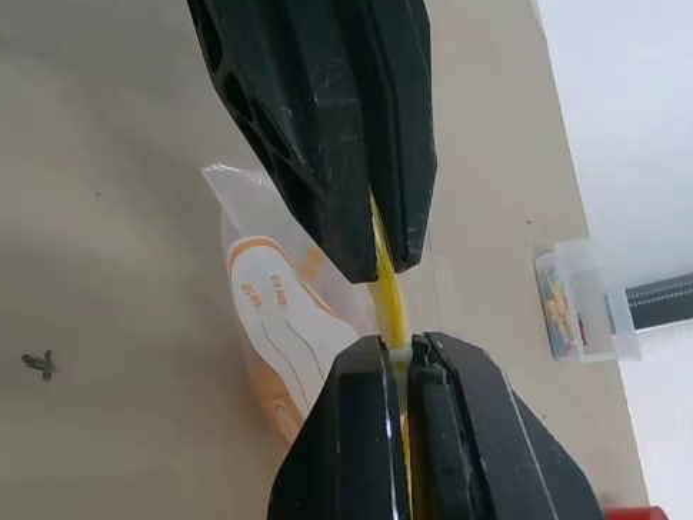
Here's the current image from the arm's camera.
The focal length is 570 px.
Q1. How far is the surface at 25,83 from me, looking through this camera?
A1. That's 15.8 centimeters.

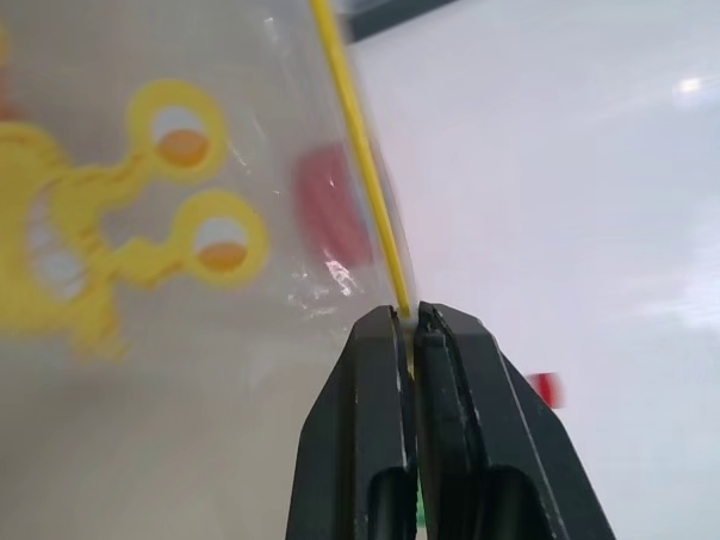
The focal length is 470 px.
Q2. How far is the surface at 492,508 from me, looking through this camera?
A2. That's 6.0 centimeters.

